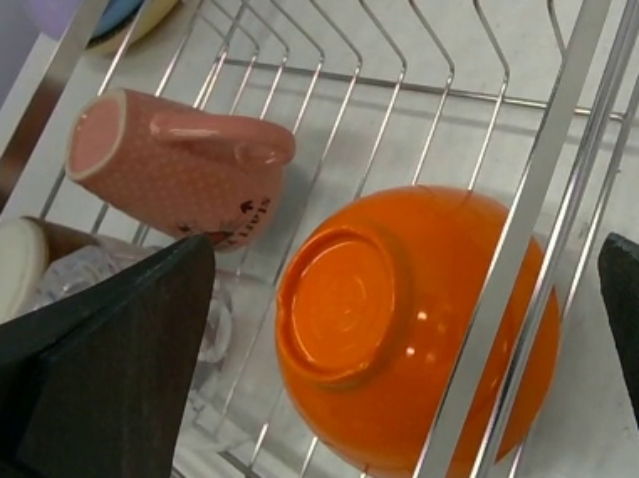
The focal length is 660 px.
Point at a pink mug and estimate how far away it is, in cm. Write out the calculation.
Location: (183, 168)
Edge pixels: (70, 134), (278, 196)
Apparent span = √((278 − 70)² + (196 − 134)²) = 217 px
True span ≈ 10.1 cm
Depth = focal length × true span / apparent span = 660 × 10.1 / 217 = 30.7 cm
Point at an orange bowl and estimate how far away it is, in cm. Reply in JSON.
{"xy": [381, 289], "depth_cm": 21.7}
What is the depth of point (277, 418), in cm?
32.0
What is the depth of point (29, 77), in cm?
66.5
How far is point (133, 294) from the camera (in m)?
0.107
